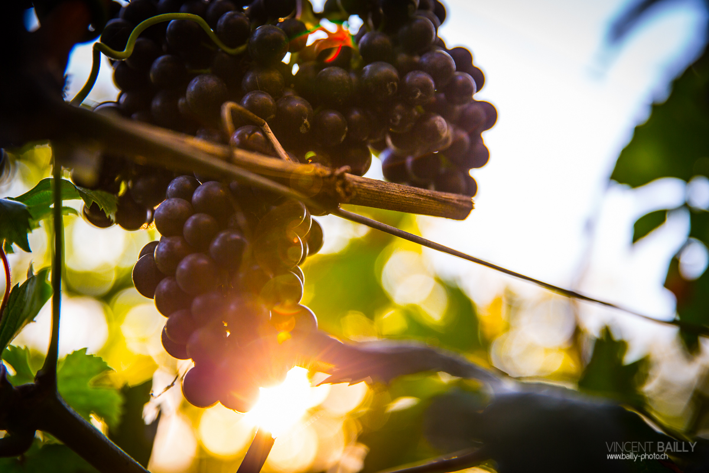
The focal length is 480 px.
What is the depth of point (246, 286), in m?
0.166
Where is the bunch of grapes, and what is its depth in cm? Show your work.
Pixel: (228, 287)
Endpoints: (220, 182), (237, 410)
Apparent size = √((237 − 220)² + (410 − 182)²) = 229 px
Physical size ≈ 8.0 cm
Distance = focal length × physical size / apparent size = 480 × 8.0 / 229 = 16.8 cm
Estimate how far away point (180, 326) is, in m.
0.165
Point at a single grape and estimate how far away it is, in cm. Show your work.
Pixel: (197, 274)
Endpoints: (175, 273), (219, 274)
Apparent size = √((219 − 175)² + (274 − 273)²) = 44 px
Physical size ≈ 1.5 cm
Distance = focal length × physical size / apparent size = 480 × 1.5 / 44 = 16.4 cm
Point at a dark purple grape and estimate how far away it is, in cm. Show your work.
Pixel: (206, 95)
Endpoints: (205, 118), (208, 74)
Apparent size = √((208 − 205)² + (118 − 74)²) = 44 px
Physical size ≈ 1.6 cm
Distance = focal length × physical size / apparent size = 480 × 1.6 / 44 = 17.5 cm
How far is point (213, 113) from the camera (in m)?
0.176
